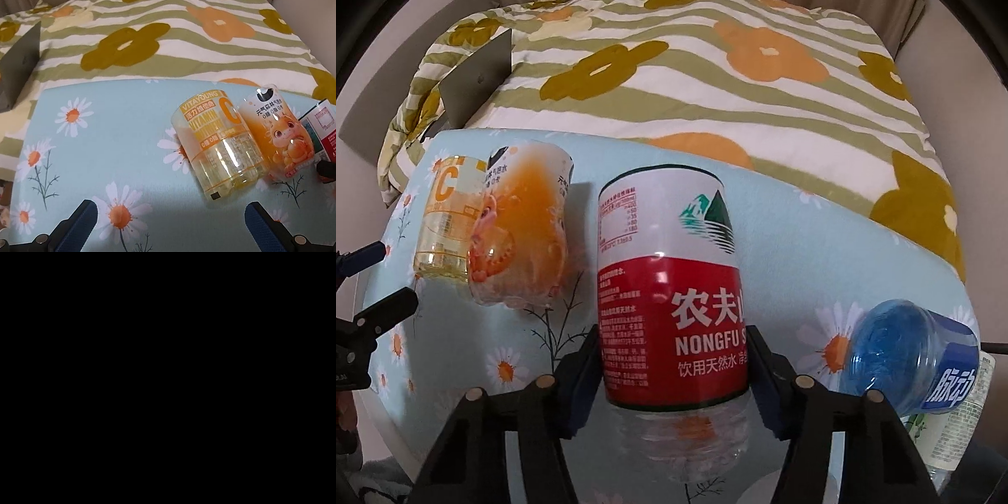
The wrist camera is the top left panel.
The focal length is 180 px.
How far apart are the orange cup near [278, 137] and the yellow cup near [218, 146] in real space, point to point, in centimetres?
6.0 centimetres
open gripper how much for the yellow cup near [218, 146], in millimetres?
54 millimetres
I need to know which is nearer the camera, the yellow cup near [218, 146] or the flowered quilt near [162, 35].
the yellow cup
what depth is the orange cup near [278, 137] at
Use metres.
0.131 metres
